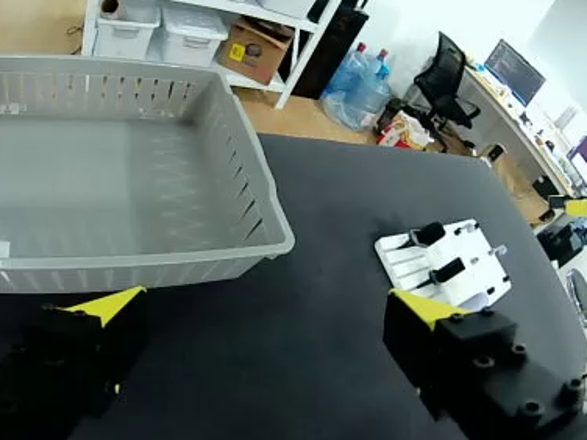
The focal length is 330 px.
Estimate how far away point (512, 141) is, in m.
2.288
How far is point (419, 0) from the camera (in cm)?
209.9
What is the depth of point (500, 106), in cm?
204.3
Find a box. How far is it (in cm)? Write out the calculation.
Location: (253, 50)
Edges: (229, 34), (282, 58)
Size in the image = √((282 − 229)² + (58 − 34)²) = 58 px
Actual size ≈ 30.7 cm
Depth = focal length × actual size / size in the image = 330 × 30.7 / 58 = 174.7 cm
